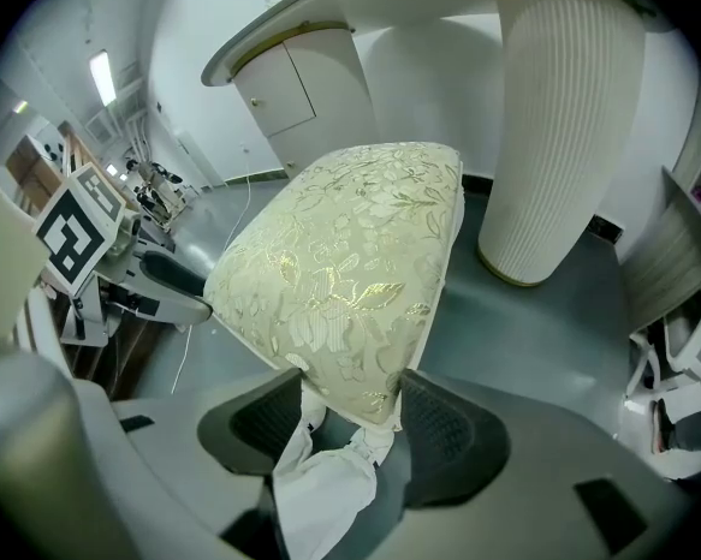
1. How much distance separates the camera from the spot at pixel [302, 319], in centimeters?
10.8 centimeters.
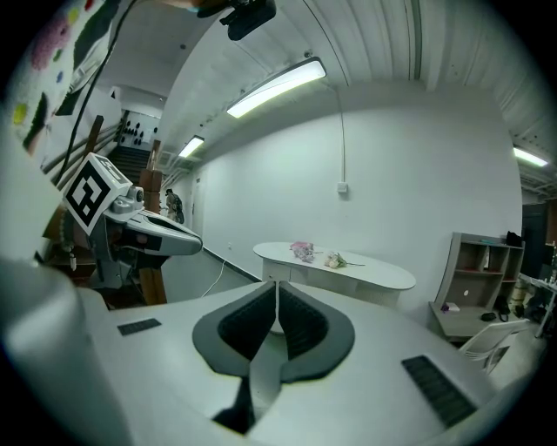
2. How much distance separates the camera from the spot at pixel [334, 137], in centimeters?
112.5 centimeters.
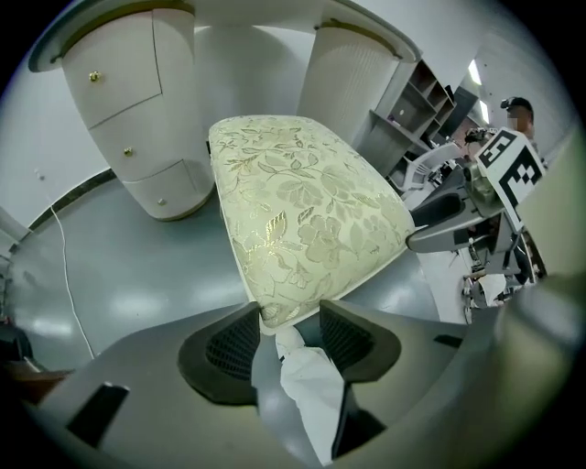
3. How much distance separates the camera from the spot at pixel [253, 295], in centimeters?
10.1 centimeters.
